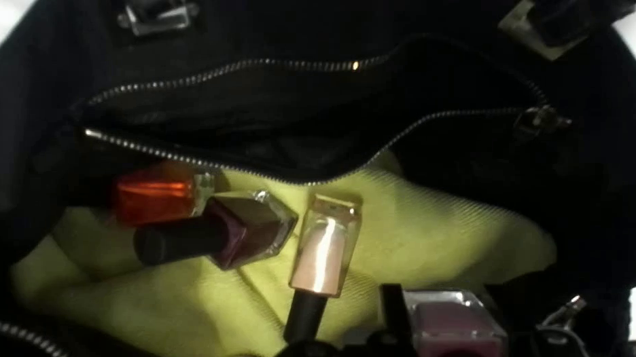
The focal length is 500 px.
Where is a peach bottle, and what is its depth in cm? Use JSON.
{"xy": [323, 262], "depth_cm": 23.8}
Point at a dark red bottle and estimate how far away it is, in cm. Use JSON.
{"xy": [251, 230], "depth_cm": 22.3}
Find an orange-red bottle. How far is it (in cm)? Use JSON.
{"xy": [154, 195], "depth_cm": 22.6}
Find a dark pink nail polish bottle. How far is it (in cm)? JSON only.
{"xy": [455, 323], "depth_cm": 14.9}
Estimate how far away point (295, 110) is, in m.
0.197
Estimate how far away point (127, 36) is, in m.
0.149
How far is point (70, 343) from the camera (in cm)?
15.6
